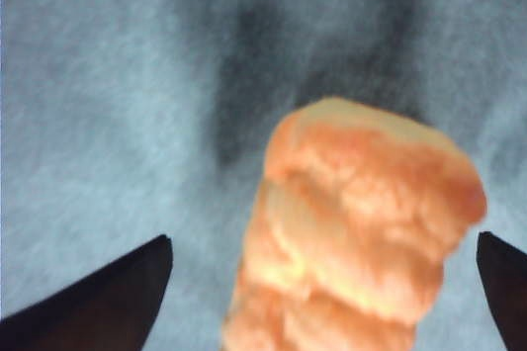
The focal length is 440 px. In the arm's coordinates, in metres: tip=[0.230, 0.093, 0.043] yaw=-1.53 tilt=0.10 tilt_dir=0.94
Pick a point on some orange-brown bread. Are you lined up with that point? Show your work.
Orange-brown bread: pixel (356, 232)
Going straight down, the gripper lands at: (327, 248)
Gap right in the image: about 0.008 m
Gap up in the image: about 0.014 m
Image right, in the arm's axes = (cos(yaw), sin(yaw)) = (cos(-1.53), sin(-1.53)) = (0.041, -0.999)
Image up, in the arm's axes = (-sin(yaw), cos(yaw)) = (0.999, 0.041)
Move = gap right * image right + gap up * image up = 0.008 * (0.041, -0.999) + 0.014 * (0.999, 0.041) = (0.014, -0.007) m
Goal = tip + move = (0.230, 0.093) + (0.014, -0.007) = (0.244, 0.086) m
Length of the move = sqrt(0.014^2 + (-0.007)^2) = 0.016 m
Lined up (within 0.02 m)? 0.016 < 0.02, so yes
